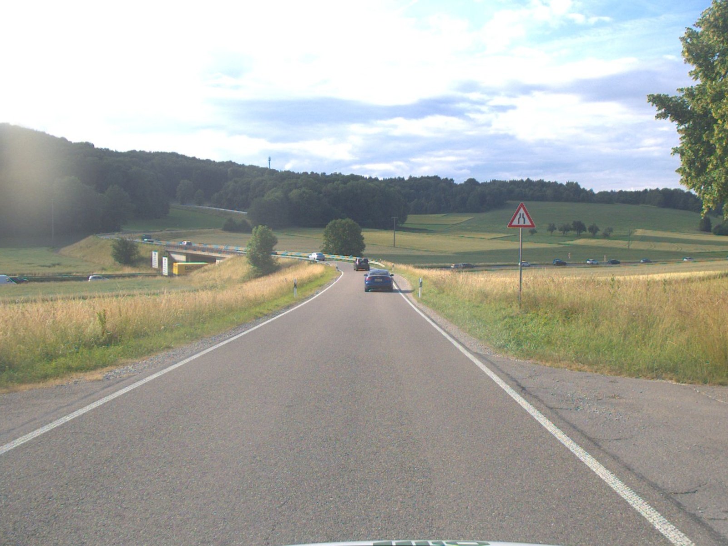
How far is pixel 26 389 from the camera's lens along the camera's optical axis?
10070 millimetres

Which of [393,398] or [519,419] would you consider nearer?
[519,419]

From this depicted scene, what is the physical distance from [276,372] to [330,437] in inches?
172

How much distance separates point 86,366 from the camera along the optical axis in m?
11.7

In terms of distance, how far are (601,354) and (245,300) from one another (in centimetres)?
2026

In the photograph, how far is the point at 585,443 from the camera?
6.51 m

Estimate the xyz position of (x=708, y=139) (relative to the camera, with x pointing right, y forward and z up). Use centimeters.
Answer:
(915, 1917, 338)

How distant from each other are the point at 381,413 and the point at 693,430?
3146 millimetres

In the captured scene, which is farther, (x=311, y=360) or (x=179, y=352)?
(x=179, y=352)

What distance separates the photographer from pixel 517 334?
17.9 m

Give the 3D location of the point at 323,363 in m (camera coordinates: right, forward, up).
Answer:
(-0.66, 12.14, -1.42)

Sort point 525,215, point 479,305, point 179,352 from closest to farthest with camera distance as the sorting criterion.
point 179,352 → point 525,215 → point 479,305

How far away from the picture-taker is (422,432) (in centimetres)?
700

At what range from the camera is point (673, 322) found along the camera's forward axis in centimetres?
1233

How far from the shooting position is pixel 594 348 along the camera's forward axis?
1272 centimetres

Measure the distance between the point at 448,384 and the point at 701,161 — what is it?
1320cm

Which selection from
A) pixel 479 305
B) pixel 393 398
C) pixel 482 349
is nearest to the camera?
pixel 393 398

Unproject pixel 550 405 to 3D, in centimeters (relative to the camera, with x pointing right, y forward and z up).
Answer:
(215, 840, -146)

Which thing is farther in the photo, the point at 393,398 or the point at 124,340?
the point at 124,340

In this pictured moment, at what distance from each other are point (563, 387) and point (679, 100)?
1320 centimetres

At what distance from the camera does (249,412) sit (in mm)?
8055

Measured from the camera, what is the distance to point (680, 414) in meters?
7.99

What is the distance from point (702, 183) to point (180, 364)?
1443cm
